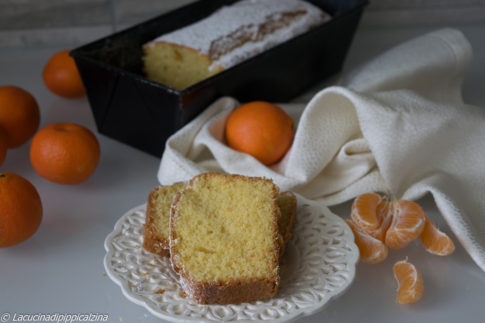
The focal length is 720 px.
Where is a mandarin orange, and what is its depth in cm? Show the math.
Pixel: (260, 131)
Opposite edges: (227, 121), (291, 140)
Apparent span = √((291 - 227)² + (140 - 121)²) = 67 px
Physical span ≈ 6.2 cm
Depth = focal length × physical span / apparent span = 720 × 6.2 / 67 = 66.6 cm
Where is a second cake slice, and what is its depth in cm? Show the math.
Pixel: (226, 238)
Opposite edges: (222, 174), (229, 302)
Apparent span = √((229 - 222)² + (302 - 174)²) = 128 px
Physical span ≈ 9.7 cm
Depth = focal length × physical span / apparent span = 720 × 9.7 / 128 = 54.6 cm
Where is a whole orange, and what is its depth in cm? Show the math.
Pixel: (64, 153)
Opposite edges: (30, 149), (99, 157)
Apparent span = √((99 - 30)² + (157 - 149)²) = 69 px
Physical span ≈ 6.2 cm
Depth = focal length × physical span / apparent span = 720 × 6.2 / 69 = 64.7 cm
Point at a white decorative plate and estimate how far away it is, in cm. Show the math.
Pixel: (298, 272)
Opposite edges: (110, 276), (354, 266)
Apparent span = √((354 - 110)² + (276 - 266)²) = 244 px
Physical span ≈ 18.3 cm
Depth = focal length × physical span / apparent span = 720 × 18.3 / 244 = 54.0 cm
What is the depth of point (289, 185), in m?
0.638
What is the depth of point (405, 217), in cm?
58.4
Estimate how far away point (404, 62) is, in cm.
77.3
